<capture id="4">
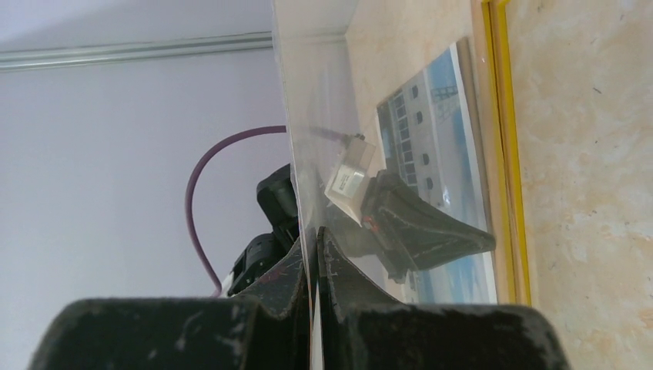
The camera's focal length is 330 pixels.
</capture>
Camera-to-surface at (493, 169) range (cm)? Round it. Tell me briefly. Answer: Somewhere near 34cm.
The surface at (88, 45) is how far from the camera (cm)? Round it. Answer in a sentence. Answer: The camera is 77cm from the surface at (88, 45).
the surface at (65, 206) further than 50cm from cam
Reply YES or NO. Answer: YES.
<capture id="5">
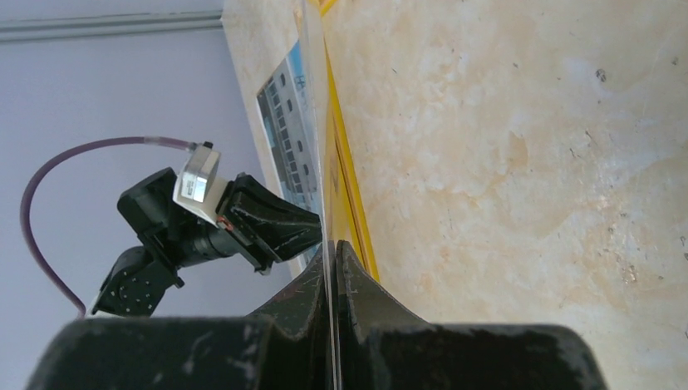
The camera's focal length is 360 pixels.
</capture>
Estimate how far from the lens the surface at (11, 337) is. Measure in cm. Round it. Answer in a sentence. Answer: The depth is 67cm.
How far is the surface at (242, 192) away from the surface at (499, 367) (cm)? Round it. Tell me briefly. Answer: approx 38cm
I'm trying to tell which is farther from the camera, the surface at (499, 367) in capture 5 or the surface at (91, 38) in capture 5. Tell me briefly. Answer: Probably the surface at (91, 38) in capture 5.
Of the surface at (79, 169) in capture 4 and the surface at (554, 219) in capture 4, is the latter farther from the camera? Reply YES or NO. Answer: NO.
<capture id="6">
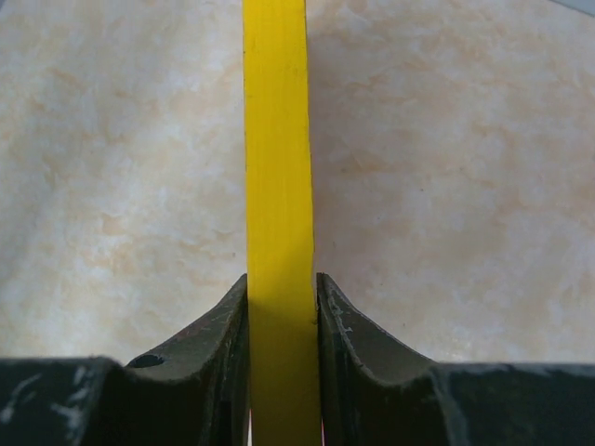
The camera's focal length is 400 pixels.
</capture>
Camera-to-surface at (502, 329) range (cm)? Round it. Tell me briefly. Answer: Approximately 40cm.
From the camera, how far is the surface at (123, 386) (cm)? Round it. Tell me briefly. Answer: About 4cm.
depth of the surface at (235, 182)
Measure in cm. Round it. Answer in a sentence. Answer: It's roughly 47cm from the lens.
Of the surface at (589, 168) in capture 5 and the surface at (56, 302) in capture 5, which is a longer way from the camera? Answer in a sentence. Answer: That's the surface at (56, 302) in capture 5.
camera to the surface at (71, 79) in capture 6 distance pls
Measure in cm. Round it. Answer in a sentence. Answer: It's about 53cm away.
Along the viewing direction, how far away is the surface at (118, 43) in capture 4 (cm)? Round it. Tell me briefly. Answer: Approximately 78cm.
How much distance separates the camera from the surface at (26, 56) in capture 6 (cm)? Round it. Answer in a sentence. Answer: It's about 55cm away.
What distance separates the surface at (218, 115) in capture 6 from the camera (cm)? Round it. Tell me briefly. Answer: Roughly 49cm.
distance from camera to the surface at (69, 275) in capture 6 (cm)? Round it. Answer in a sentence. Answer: The camera is 51cm from the surface at (69, 275) in capture 6.
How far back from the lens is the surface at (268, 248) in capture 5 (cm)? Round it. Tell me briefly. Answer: 41cm, roughly.
